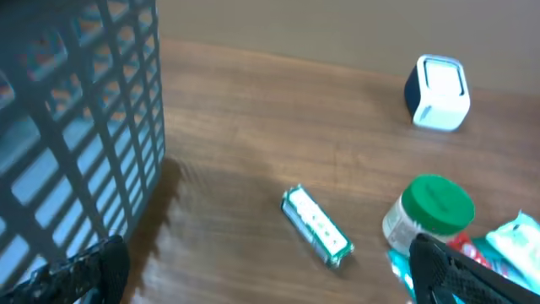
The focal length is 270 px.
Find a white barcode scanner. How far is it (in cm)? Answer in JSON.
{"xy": [437, 93], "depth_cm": 48.5}
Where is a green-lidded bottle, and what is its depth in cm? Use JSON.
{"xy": [430, 209], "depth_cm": 27.4}
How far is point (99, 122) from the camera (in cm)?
17.7
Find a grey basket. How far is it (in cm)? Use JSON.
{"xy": [76, 110], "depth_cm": 15.2}
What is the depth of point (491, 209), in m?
0.39
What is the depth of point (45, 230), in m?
0.14
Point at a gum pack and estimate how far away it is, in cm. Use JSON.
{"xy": [316, 227], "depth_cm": 31.2}
